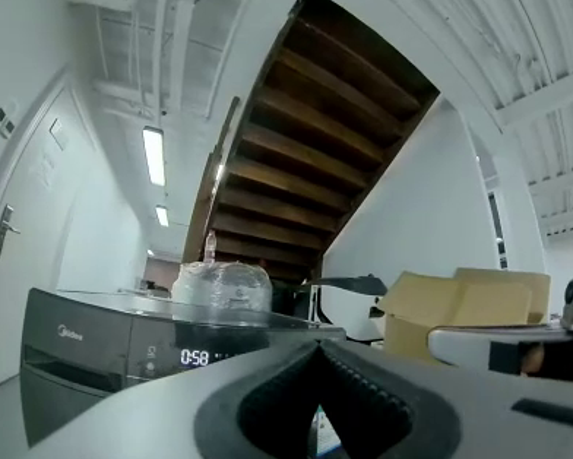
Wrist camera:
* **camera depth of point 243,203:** 1.8 meters
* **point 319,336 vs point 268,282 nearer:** point 319,336
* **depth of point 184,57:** 1.2 meters
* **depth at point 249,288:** 1.2 meters
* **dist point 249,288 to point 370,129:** 1.5 meters
